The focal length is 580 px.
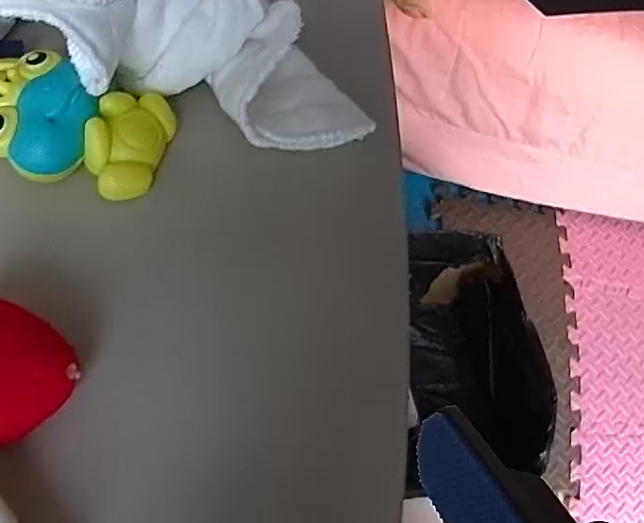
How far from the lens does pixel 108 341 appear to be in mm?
177

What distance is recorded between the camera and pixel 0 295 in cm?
17.7

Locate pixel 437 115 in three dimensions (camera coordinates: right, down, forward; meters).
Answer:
(0.200, -0.239, 0.949)

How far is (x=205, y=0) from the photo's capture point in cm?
19.6

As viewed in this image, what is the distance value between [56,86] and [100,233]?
0.183ft

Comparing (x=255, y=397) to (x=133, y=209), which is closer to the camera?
(x=255, y=397)

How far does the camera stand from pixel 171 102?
0.741ft

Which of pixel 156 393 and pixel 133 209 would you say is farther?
pixel 133 209

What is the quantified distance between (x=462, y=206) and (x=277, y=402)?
1.029 m

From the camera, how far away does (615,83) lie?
0.866 m

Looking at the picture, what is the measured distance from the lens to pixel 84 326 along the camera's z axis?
7.01 inches

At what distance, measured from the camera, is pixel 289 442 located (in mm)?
173

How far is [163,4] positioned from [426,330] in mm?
839

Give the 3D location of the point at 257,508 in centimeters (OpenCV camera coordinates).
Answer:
(-1.6, 7.3, 16.2)

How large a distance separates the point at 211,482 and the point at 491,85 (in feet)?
2.829

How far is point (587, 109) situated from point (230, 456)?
0.953 metres

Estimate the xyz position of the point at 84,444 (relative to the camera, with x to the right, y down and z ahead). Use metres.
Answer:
(-0.070, 0.056, 0.161)

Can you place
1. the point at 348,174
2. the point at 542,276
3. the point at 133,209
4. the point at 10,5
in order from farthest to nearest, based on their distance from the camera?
the point at 542,276, the point at 348,174, the point at 133,209, the point at 10,5

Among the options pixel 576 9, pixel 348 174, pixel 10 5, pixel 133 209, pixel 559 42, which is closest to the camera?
pixel 576 9

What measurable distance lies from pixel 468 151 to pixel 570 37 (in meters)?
0.292

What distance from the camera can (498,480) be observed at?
0.089 m

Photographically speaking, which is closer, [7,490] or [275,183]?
[7,490]

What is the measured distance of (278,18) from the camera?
7.92 inches
